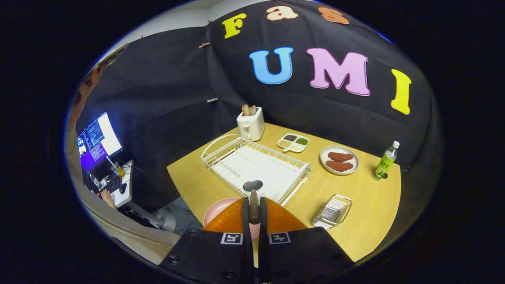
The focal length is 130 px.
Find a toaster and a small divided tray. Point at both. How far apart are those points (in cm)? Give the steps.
Toaster: at (250, 123), depth: about 67.3 cm
Small divided tray: at (294, 142), depth: about 66.4 cm
Gap in the image plane: about 26.1 cm
Depth gap = 67.3 - 66.4 = 0.9 cm
Distance = sqrt(gap in the image plane^2 + depth gap^2) = sqrt(26.1^2 + 0.9^2) = 26.1 cm
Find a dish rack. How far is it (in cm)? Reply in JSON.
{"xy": [256, 165], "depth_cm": 55.9}
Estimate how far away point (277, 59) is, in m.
0.62
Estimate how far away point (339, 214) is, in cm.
28.3
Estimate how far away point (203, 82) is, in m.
0.92
